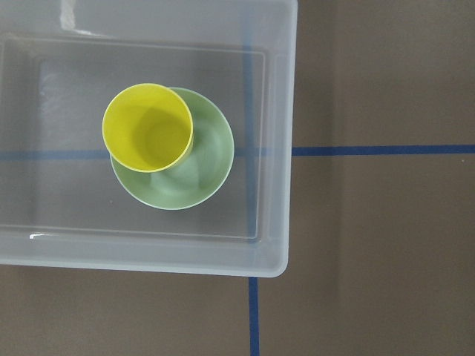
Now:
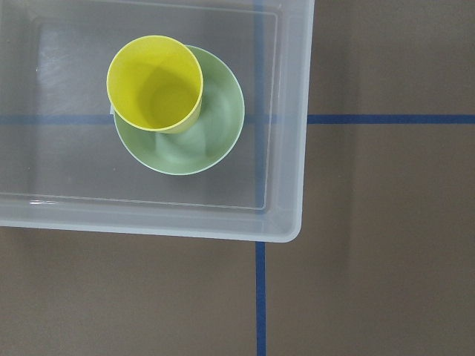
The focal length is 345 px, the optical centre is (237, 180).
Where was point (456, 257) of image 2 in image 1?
[441, 282]
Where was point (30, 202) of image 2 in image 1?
[31, 235]
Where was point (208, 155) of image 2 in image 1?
[201, 187]
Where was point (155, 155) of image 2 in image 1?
[150, 188]
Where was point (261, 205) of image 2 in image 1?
[253, 234]
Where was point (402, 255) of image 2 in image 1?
[389, 280]
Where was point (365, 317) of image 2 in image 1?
[354, 341]
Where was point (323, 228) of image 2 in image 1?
[313, 256]
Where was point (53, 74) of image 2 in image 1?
[53, 112]
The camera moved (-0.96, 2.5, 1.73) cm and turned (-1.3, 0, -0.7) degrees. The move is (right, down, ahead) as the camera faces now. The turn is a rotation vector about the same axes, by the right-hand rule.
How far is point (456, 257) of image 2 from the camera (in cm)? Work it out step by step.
Match in image 1: (441, 282)
Lens distortion: small
Without the rotation = (441, 282) rotated by (1.3, 0, 0.7) degrees = (438, 276)
Disparity in y = 276 - 257 = 19 px
Pixels from centre = 276 - 180 = 96 px
Depth = (focal length · move down - pixels from centre · move ahead) / disparity = (345 · 2.5 - 96 · 1.73) / 19 = (862.5 - 166.08) / 19 = 696.42 / 19 = 36.7 cm
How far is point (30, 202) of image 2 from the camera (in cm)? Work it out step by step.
Match in image 1: (31, 235)
Lens distortion: small
Without the rotation = (31, 235) rotated by (1.3, 0, 0.7) degrees = (31, 224)
Disparity in y = 224 - 202 = 22 px
Pixels from centre = 224 - 180 = 44 px
Depth = (focal length · move down - pixels from centre · move ahead) / disparity = (345 · 2.5 - 44 · 1.73) / 22 = (862.5 - 76.12) / 22 = 786.38 / 22 = 35.7 cm
